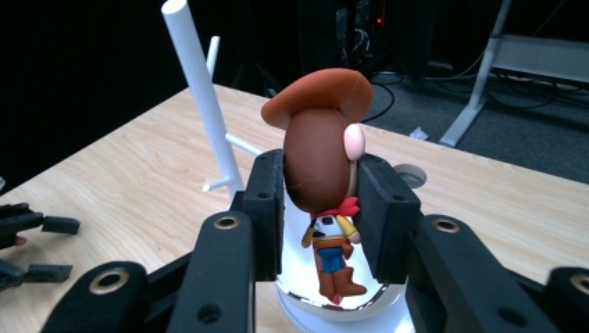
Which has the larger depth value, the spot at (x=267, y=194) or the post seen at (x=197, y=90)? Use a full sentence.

In terms of distance to the camera, between the spot at (x=267, y=194) and the post seen at (x=197, y=90) the larger belongs to the post seen at (x=197, y=90).

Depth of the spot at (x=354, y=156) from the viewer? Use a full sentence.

Measured from the camera, the spot at (x=354, y=156) is 99 millimeters away.

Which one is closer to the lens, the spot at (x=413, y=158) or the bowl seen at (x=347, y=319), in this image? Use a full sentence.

Weighing the spot at (x=413, y=158) against the bowl seen at (x=347, y=319) for camera distance, the nearer is the bowl seen at (x=347, y=319).

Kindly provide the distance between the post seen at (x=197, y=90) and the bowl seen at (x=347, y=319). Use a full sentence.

The estimated distance from the bowl seen at (x=347, y=319) to the post seen at (x=197, y=90) is 225 millimeters.

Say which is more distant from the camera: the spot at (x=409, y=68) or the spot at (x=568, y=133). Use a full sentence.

Between the spot at (x=568, y=133) and the spot at (x=409, y=68), the one that lies farther from the camera is the spot at (x=409, y=68).

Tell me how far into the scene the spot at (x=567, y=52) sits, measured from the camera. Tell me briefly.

The spot at (x=567, y=52) sits 1237 millimeters from the camera.

